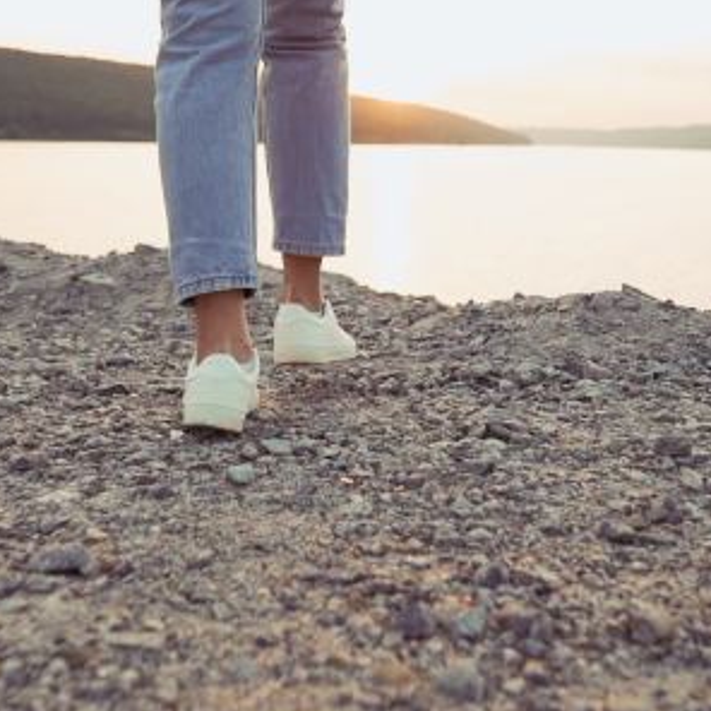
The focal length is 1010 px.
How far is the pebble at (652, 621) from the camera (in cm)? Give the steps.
Endpoints: (623, 624), (675, 625)
Physical size ≈ 6.7 cm
Apparent size = √((675 − 623)² + (625 − 624)²) = 52 px
Distance = focal length × physical size ÷ apparent size = 1010 × 6.7 ÷ 52 = 130.1 cm
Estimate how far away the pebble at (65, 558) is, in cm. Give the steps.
Endpoints: (29, 562), (94, 562)
Physical size ≈ 9.3 cm
Apparent size = 94 − 29 = 65 px
Distance = focal length × physical size ÷ apparent size = 1010 × 9.3 ÷ 65 = 144.5 cm
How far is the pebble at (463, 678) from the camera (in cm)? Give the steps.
Endpoints: (434, 680), (486, 681)
Physical size ≈ 6.0 cm
Apparent size = √((486 − 434)² + (681 − 680)²) = 52 px
Distance = focal length × physical size ÷ apparent size = 1010 × 6.0 ÷ 52 = 116.5 cm
